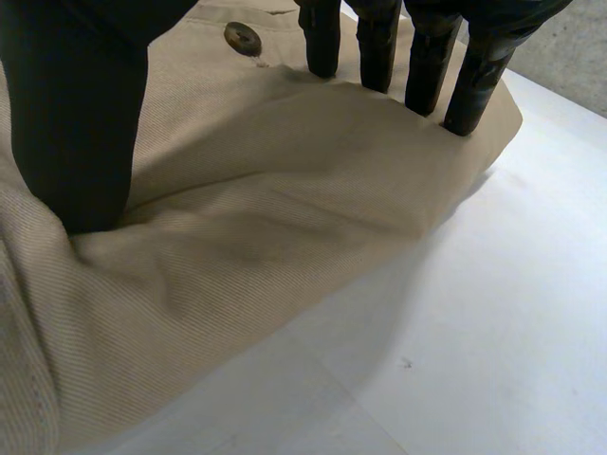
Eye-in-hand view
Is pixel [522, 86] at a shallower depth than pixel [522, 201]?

No

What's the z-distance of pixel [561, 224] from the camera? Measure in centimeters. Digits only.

27.9

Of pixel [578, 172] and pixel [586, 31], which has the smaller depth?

pixel [578, 172]

